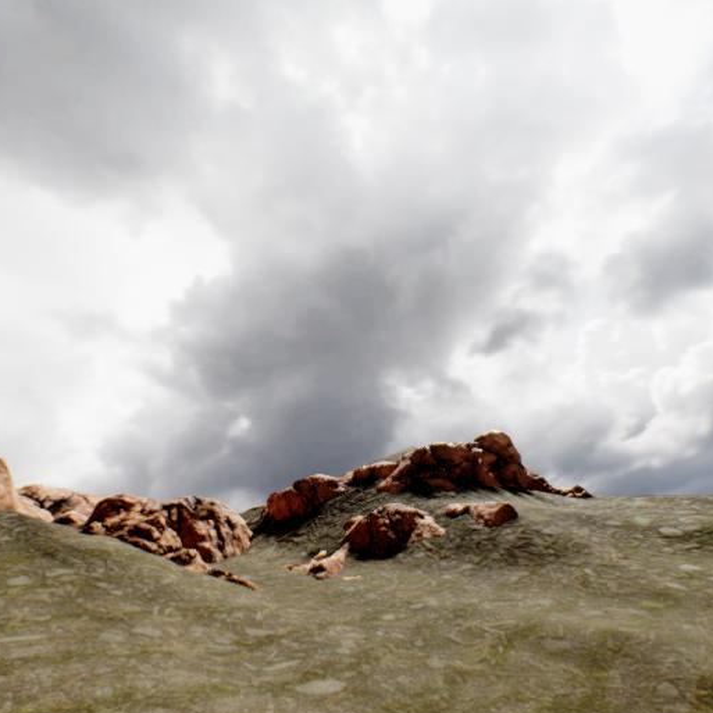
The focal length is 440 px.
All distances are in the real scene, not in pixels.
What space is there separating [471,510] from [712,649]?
19.0 metres

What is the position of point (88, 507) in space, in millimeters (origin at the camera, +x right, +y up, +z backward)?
(-37416, -21692, -62765)

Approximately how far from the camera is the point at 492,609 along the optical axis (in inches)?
756

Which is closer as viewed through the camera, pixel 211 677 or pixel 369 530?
pixel 211 677

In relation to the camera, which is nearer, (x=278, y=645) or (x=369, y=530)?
(x=278, y=645)

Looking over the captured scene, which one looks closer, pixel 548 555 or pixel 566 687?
pixel 566 687

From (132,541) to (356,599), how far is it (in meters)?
14.1

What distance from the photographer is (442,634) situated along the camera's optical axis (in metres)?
17.4

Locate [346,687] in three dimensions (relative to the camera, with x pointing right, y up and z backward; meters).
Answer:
(-0.28, -10.20, -13.57)

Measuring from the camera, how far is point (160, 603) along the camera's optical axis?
60.9 feet

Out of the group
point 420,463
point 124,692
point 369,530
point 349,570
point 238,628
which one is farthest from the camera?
point 420,463

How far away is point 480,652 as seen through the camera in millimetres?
15719

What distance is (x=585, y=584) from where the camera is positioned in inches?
849

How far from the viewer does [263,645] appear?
16.4 metres

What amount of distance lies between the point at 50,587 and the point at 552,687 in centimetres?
1889

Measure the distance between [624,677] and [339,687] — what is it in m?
8.52

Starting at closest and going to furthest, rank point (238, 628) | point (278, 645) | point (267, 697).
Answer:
point (267, 697) → point (278, 645) → point (238, 628)

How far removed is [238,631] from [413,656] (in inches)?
267

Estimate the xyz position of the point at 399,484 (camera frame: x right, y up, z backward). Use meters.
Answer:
(3.94, -11.86, -40.03)

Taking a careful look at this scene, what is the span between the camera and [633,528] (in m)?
29.2

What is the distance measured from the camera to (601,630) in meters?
15.9

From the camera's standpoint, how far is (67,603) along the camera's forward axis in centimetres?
1696

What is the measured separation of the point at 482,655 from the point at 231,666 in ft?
28.0
